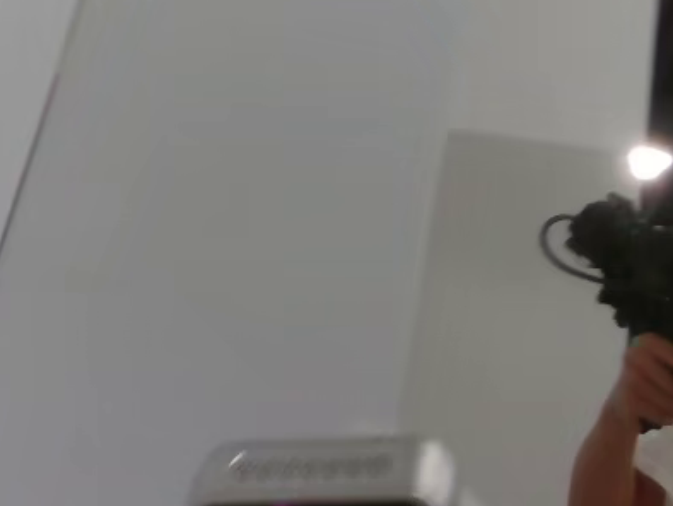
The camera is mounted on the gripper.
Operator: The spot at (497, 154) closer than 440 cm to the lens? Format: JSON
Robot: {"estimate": true}
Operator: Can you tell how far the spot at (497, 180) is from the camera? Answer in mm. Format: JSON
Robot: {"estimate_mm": 1953}
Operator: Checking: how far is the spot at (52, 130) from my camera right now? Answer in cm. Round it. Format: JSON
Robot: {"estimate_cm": 99}
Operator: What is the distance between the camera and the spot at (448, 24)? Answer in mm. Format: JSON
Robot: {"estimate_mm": 1041}
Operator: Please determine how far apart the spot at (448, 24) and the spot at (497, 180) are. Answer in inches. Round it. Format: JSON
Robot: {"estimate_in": 37}
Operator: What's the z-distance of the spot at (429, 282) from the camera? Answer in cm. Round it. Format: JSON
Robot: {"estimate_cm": 188}
